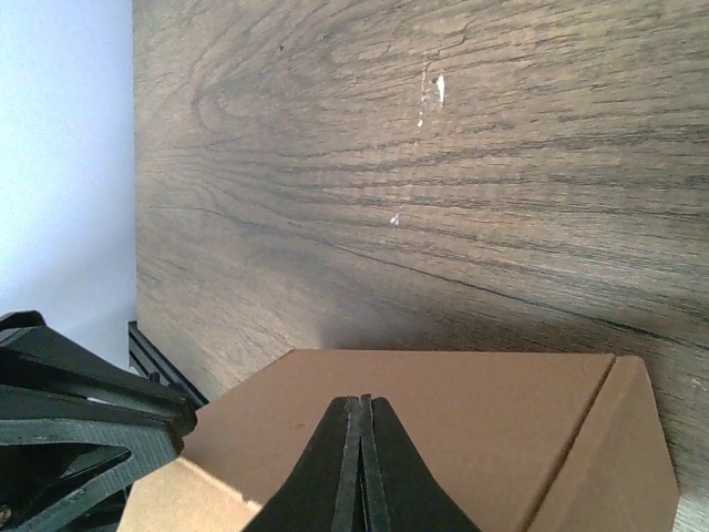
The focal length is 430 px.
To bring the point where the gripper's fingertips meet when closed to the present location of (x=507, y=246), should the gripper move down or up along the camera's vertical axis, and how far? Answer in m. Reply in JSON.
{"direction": "up", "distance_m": 0.042}

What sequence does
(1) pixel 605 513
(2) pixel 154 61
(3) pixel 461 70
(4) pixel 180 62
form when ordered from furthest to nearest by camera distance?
1. (2) pixel 154 61
2. (4) pixel 180 62
3. (3) pixel 461 70
4. (1) pixel 605 513

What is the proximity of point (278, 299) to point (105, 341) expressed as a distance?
45.6 cm

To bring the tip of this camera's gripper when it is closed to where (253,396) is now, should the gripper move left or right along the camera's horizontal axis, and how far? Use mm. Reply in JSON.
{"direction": "left", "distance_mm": 49}

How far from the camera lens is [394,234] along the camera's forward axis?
0.709 ft

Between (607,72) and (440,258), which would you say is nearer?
(607,72)

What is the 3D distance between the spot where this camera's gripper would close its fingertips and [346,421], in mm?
16

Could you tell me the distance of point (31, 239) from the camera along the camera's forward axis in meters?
0.55

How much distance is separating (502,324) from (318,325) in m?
0.13

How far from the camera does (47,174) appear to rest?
1.809 ft

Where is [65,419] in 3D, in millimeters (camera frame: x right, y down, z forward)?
(-94, 51, 141)

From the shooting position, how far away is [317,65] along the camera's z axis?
25.6 centimetres

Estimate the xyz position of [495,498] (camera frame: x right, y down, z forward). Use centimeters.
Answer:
(3.0, 4.9, 9.0)

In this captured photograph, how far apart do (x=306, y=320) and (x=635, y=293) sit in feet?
0.62

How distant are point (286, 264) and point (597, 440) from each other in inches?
8.87

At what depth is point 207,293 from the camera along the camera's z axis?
40.5 centimetres

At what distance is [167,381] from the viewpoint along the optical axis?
521 millimetres

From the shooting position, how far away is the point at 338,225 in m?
0.25

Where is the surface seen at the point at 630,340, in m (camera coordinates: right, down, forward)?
(0.090, 0.024, 0.139)

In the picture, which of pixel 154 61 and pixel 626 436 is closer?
pixel 626 436

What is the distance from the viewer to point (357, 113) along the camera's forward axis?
23.2cm

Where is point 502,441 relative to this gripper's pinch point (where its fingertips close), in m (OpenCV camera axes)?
(0.036, 0.010, 0.013)

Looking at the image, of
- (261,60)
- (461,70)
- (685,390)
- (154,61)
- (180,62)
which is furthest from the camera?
(154,61)

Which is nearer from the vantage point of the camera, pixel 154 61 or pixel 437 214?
pixel 437 214

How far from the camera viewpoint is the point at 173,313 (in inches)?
19.09

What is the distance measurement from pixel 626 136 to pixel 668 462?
0.331ft

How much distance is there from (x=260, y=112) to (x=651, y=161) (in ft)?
0.82
